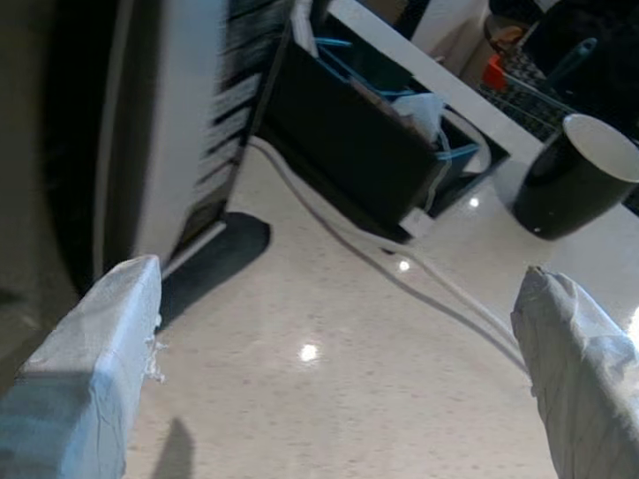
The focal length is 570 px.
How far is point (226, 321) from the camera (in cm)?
39.3
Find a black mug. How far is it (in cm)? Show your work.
Position in the image: (578, 175)
Edge pixels: (540, 237), (618, 130)
Apparent size = √((618 − 540)² + (237 − 130)²) = 132 px
Actual size ≈ 13.3 cm
Depth = focal length × actual size / apparent size = 570 × 13.3 / 132 = 57.4 cm
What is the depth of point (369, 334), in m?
0.43
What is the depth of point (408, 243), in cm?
51.0
